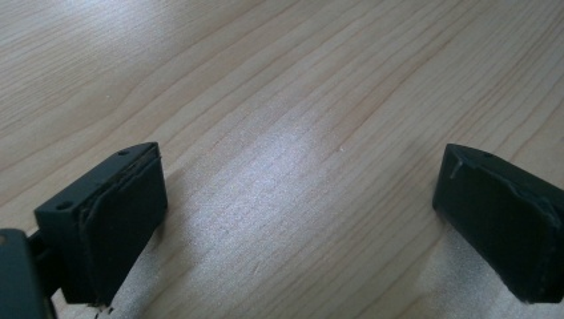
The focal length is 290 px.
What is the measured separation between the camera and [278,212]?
0.098 metres

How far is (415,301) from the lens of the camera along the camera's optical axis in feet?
0.288

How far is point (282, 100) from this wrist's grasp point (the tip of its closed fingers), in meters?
0.028

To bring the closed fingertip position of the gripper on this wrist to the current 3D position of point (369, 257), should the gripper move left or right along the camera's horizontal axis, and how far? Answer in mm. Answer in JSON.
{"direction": "right", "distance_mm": 18}

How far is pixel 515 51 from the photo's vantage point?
12.8cm

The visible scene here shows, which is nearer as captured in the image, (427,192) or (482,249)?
(482,249)

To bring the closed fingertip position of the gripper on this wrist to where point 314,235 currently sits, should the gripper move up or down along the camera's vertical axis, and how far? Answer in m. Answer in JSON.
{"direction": "down", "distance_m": 0.023}

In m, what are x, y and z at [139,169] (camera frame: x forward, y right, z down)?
(0.075, -0.037, 0.003)

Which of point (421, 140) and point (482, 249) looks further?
point (421, 140)

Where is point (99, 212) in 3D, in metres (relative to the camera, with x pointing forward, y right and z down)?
(0.060, -0.038, 0.011)

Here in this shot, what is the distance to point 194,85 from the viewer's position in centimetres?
11.7

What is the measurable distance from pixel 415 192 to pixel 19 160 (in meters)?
0.142

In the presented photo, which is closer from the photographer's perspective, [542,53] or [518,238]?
[518,238]

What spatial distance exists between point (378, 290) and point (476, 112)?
0.081 metres

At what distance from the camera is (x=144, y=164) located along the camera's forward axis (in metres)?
0.077

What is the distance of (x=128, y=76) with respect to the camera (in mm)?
118

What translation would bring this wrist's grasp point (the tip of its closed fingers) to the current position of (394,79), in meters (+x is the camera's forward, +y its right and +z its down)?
(0.009, 0.037, -0.036)

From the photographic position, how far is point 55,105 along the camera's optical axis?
11.2cm

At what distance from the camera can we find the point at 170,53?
0.123 m

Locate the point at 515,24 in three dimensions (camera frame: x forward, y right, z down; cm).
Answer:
(13.4, 10.9, -6.3)

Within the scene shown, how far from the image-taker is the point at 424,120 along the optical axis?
0.371ft

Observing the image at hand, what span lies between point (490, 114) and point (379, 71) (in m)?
0.047

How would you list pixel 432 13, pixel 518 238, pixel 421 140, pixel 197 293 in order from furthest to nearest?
pixel 432 13 > pixel 421 140 > pixel 197 293 > pixel 518 238

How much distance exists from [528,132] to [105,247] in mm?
146

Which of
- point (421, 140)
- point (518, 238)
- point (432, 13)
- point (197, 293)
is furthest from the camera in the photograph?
point (432, 13)

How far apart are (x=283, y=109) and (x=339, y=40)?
44 mm

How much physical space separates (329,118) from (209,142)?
0.046 metres
